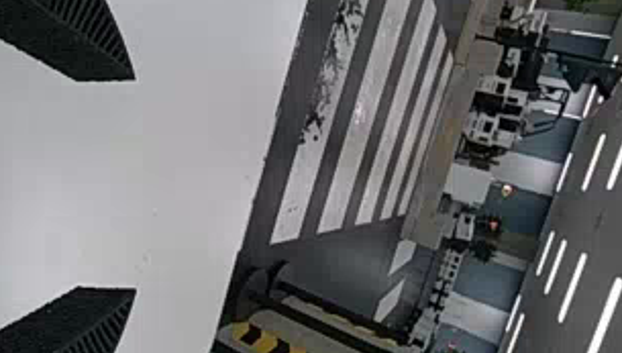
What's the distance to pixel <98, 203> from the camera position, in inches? Approximately 16.7in.
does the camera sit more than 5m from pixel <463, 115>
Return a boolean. True
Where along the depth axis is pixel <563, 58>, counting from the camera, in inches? About 227.3in.
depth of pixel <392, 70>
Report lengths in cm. Around 379.1cm.
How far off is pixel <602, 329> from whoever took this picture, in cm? Maybe 542.6cm.
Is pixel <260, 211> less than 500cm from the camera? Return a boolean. True
